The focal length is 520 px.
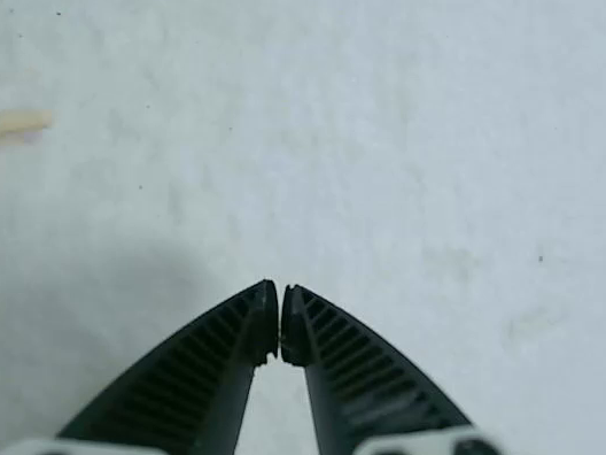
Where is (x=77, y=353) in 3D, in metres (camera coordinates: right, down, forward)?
(-0.070, 0.039, 0.163)

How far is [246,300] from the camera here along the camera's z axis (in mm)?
128

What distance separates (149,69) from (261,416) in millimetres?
129

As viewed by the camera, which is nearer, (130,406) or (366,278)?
(130,406)

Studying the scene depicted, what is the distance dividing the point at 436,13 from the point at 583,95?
0.294 feet

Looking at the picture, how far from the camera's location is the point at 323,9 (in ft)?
0.686

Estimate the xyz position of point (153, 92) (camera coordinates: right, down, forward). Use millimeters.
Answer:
(-52, -47, 181)

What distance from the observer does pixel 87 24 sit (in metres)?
0.177

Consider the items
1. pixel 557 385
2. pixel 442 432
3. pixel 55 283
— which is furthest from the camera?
pixel 557 385

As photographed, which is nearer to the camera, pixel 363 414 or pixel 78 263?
pixel 363 414

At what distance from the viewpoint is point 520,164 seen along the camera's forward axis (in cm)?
23.6

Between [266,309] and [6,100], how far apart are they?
0.111 metres

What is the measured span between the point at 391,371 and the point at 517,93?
0.185 metres

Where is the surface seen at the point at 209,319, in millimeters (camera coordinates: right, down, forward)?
(-21, 21, 117)

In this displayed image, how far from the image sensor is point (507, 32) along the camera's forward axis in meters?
0.243

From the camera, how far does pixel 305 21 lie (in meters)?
0.206

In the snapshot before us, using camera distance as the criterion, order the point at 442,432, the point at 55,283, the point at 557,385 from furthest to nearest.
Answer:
the point at 557,385
the point at 55,283
the point at 442,432

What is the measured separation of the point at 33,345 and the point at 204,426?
95 millimetres

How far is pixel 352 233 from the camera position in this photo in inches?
7.88

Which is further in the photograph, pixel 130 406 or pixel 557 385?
pixel 557 385

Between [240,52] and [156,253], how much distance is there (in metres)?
0.081

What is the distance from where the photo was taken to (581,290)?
0.241m

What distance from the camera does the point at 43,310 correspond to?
161mm
